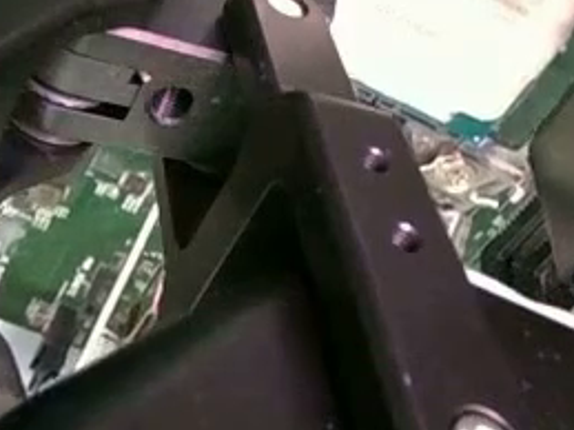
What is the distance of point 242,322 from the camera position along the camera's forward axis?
0.073m

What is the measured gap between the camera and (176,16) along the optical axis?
0.347 ft

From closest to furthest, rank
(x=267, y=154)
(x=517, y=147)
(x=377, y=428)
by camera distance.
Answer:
(x=377, y=428)
(x=267, y=154)
(x=517, y=147)

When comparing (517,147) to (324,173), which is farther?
(517,147)

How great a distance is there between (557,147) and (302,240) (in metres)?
0.077

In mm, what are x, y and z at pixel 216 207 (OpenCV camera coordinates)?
(-8, -1, 103)

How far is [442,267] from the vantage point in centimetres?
7.7

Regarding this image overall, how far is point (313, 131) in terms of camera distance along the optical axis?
0.085 m

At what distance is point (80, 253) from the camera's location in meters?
0.221

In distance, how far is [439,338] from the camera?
2.76 inches

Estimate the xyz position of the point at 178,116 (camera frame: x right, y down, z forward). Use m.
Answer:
(-0.013, -0.012, 0.107)

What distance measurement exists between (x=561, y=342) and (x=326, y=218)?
0.028m

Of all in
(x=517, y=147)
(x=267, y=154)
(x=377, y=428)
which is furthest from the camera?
(x=517, y=147)

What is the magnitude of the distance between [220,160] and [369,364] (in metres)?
0.050

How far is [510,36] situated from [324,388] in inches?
3.98

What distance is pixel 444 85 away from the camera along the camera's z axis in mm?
164

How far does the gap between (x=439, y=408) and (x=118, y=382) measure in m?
0.023

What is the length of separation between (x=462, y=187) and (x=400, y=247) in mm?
110

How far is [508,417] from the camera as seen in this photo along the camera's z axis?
2.62 inches

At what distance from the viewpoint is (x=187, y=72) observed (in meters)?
0.103

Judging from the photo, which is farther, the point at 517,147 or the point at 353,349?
the point at 517,147

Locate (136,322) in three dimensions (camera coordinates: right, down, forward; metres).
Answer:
(-0.037, 0.026, 0.232)

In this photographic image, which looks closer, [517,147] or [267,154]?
[267,154]
